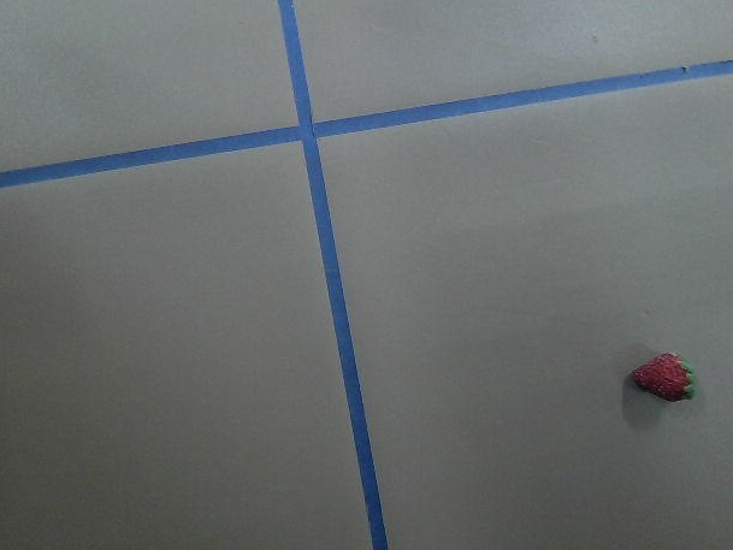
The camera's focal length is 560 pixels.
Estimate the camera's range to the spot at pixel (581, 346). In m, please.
About 0.379 m

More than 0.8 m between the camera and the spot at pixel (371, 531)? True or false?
False

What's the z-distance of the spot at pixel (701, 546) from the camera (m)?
About 0.378 m

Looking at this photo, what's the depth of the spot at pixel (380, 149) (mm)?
About 376 mm

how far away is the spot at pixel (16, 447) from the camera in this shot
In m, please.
About 0.354 m

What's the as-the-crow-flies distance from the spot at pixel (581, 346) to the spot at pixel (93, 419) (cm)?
About 32.5 cm

